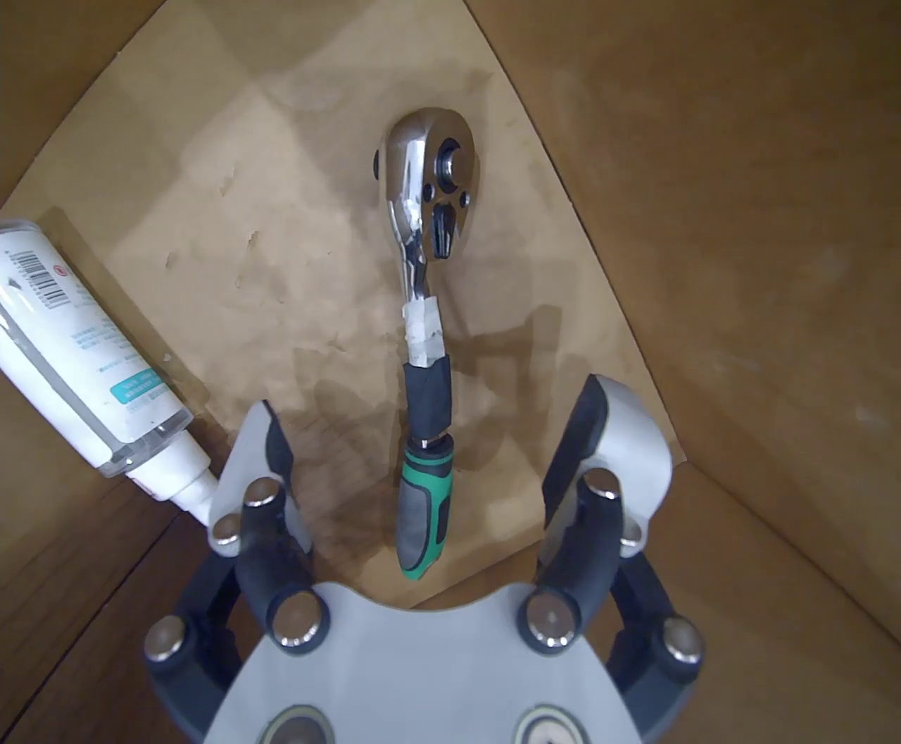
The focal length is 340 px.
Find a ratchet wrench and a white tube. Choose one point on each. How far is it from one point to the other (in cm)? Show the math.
Ratchet wrench: pixel (426, 352), depth ≈ 12.6 cm
White tube: pixel (85, 352), depth ≈ 11.5 cm
Difference across the image ≈ 12.1 cm
Depth difference = 12.6 − 11.5 = 1.1 cm
Total distance = √(difference across the image² + depth difference²) = √(12.1² + 1.1²) = 12.1 cm
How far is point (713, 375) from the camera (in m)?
0.12
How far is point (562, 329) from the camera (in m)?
0.15
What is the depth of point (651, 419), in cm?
8.5
